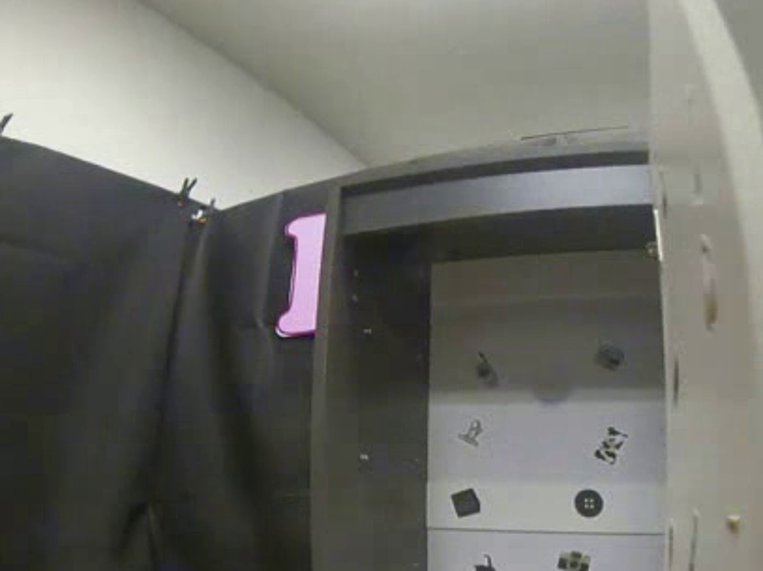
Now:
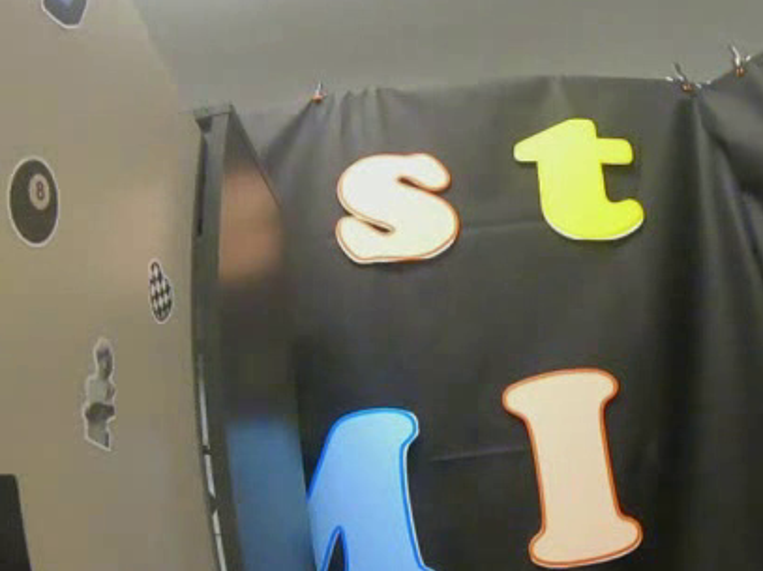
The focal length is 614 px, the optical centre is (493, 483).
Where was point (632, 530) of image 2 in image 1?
out of view
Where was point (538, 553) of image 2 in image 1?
out of view
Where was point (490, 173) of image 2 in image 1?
out of view
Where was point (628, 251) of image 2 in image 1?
out of view
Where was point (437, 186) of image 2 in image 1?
out of view
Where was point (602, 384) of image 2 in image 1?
out of view
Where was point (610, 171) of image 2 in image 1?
out of view
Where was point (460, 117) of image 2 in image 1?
out of view
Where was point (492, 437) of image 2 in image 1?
out of view
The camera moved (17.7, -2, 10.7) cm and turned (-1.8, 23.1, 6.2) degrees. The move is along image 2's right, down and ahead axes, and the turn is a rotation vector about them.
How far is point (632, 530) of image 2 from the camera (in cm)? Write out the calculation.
In image 1: out of view, so can't triangulate
Estimated depth ≈ 88.4 cm
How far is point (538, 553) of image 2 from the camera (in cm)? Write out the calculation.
In image 1: out of view, so can't triangulate
Estimated depth ≈ 87.6 cm
